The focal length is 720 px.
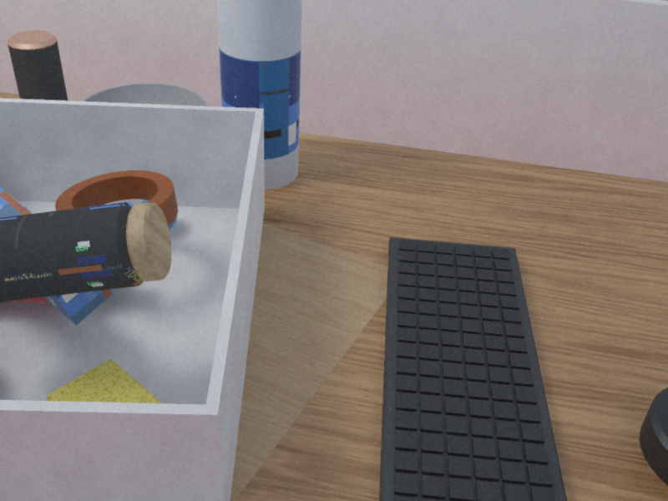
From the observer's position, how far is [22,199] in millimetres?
782

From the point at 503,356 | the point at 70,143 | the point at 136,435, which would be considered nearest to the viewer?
the point at 136,435

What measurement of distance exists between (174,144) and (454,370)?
37.0 centimetres

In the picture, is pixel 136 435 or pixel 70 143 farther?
pixel 70 143

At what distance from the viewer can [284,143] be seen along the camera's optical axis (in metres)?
0.807

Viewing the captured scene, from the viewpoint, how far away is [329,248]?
2.445ft

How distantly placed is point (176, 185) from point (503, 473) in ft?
1.488

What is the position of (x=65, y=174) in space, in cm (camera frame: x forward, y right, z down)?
(76.4, -28.5, -8.0)

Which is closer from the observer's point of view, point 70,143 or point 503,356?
point 503,356

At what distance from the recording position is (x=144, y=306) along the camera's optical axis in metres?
0.654

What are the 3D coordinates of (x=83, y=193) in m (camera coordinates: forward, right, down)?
(0.660, -0.230, -0.053)

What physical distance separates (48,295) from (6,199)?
12.1 cm

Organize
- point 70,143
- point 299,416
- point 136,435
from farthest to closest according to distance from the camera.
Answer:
1. point 70,143
2. point 299,416
3. point 136,435

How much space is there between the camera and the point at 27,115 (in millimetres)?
723

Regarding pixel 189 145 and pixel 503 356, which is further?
pixel 189 145

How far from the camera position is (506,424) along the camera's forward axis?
546 millimetres

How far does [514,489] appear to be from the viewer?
499 millimetres

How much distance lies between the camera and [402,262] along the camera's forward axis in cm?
70.4

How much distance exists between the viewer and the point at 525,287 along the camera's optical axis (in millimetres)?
709

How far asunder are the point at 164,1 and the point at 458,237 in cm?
59.2

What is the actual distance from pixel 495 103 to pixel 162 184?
1.896ft

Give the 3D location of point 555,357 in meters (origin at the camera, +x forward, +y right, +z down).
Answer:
(0.631, 0.195, 0.094)

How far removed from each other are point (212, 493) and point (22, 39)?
1.958ft
